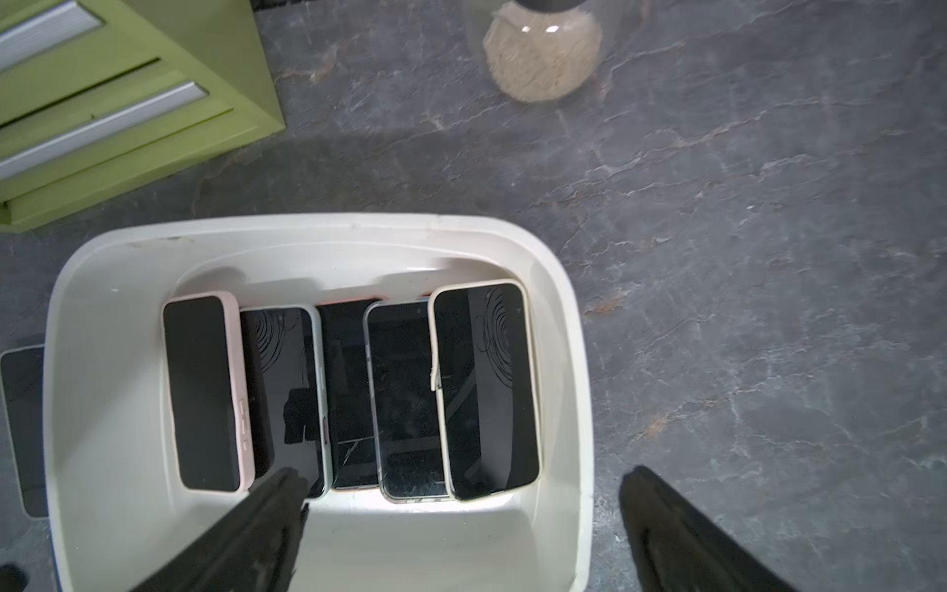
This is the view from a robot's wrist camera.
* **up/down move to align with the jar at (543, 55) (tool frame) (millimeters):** 120 up
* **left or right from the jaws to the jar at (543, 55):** right
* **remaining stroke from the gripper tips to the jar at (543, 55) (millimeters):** 183
